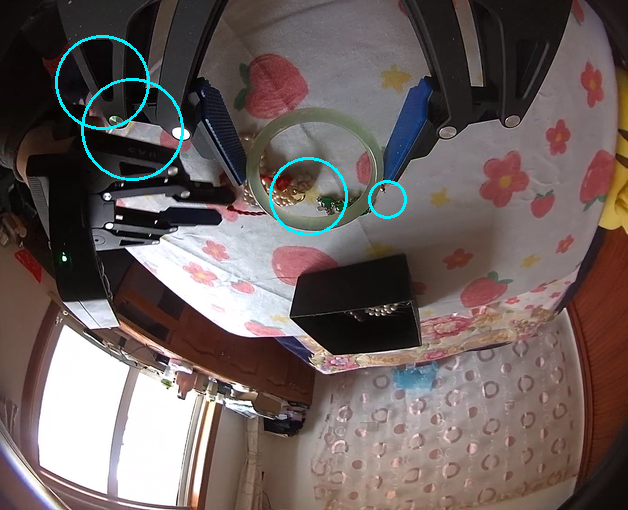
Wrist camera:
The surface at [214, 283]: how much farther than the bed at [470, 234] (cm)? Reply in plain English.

Seen from the camera, the surface at [214, 283] lies further off than the bed at [470, 234] by about 13 centimetres.

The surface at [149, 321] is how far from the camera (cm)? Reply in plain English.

The estimated depth of the surface at [149, 321] from the camera is 107 centimetres.

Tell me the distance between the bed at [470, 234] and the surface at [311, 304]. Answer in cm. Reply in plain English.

The distance separating the bed at [470, 234] and the surface at [311, 304] is roughly 18 centimetres.

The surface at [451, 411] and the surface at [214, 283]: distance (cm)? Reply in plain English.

Between the surface at [451, 411] and the surface at [214, 283], the distance is 201 centimetres.

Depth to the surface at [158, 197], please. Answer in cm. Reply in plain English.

The camera's distance to the surface at [158, 197] comes out to 22 centimetres.

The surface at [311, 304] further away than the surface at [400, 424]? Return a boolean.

false

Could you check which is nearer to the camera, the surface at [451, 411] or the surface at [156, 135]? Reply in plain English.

Between the surface at [156, 135] and the surface at [451, 411], the nearer to the camera turns out to be the surface at [156, 135].

